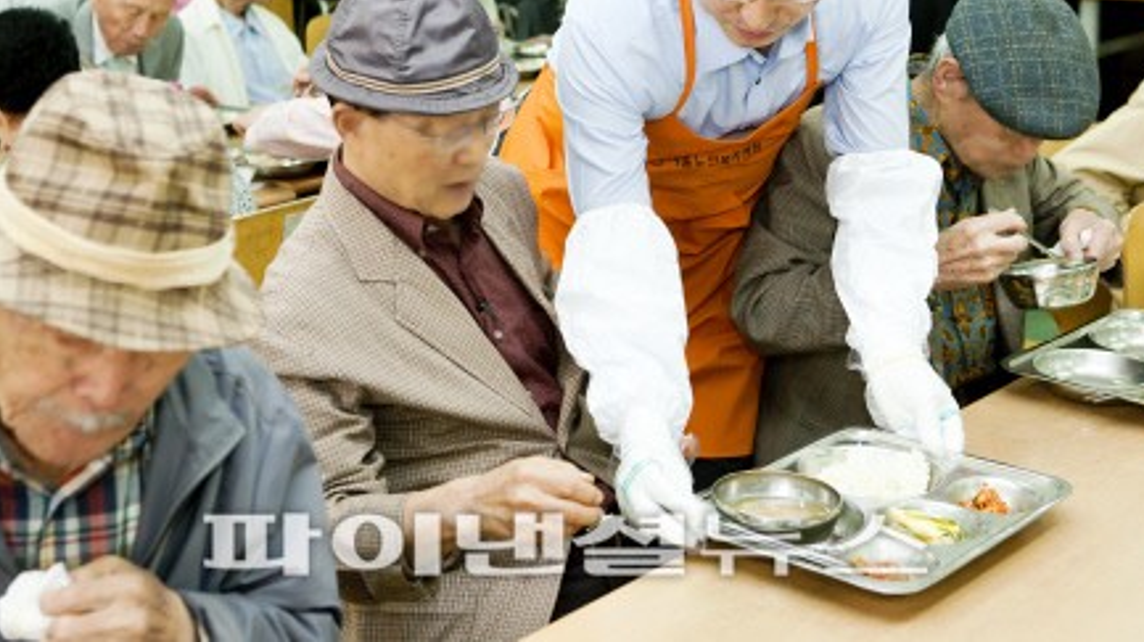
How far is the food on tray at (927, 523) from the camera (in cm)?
205.9
